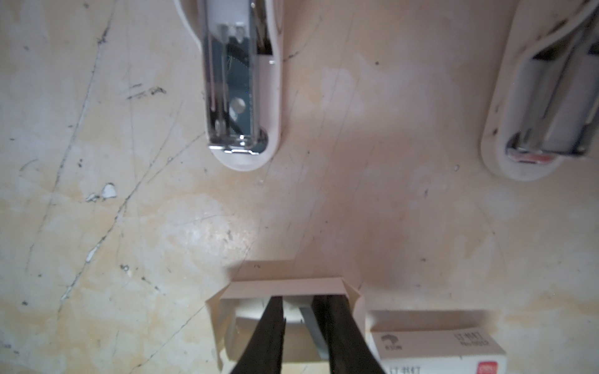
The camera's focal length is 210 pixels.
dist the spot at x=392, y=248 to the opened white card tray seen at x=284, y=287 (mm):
52
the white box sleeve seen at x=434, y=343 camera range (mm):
96
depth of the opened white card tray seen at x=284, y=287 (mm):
94
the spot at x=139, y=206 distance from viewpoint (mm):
94
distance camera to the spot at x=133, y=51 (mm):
80
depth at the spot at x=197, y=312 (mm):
105
